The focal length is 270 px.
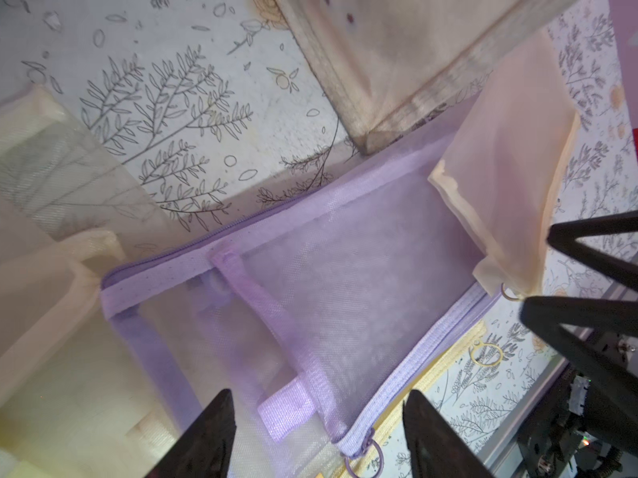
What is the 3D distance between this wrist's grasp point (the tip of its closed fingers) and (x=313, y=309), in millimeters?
68

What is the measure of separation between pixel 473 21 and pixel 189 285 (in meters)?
0.163

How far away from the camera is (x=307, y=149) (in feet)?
0.539

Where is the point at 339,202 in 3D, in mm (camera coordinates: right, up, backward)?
(13, 20, -161)

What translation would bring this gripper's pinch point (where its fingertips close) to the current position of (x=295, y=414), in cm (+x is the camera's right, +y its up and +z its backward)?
(-1.3, -2.6, -3.3)

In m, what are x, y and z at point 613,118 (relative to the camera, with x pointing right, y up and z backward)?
(0.353, 0.135, -0.318)

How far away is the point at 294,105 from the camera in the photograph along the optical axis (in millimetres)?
161

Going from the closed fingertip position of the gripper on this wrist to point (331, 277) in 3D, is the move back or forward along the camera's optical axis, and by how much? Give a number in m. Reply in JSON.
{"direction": "forward", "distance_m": 0.071}

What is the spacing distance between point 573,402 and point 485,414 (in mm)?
111

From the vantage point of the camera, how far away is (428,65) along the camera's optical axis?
0.123 m

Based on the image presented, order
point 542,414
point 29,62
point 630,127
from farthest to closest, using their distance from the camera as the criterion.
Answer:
1. point 630,127
2. point 542,414
3. point 29,62

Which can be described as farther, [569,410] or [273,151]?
[569,410]

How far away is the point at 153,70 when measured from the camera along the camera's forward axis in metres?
0.134

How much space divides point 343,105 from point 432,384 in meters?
0.199

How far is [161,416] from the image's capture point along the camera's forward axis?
13.3 centimetres

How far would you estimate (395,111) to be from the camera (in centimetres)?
15.5

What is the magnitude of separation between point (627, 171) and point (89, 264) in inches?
21.38

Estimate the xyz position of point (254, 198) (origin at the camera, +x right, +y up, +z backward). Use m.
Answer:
(-0.036, 0.021, -0.152)

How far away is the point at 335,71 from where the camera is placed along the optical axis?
0.162 meters

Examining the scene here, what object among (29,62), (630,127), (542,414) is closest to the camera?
(29,62)

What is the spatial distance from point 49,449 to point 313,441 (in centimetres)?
12.8

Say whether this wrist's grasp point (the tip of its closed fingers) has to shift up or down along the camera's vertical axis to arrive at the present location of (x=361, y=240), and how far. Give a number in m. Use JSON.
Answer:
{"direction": "up", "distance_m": 0.052}

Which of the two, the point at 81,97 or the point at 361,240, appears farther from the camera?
the point at 361,240

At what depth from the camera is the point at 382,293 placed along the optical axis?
175 mm

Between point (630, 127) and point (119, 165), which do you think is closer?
point (119, 165)

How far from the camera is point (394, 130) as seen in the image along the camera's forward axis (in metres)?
0.171
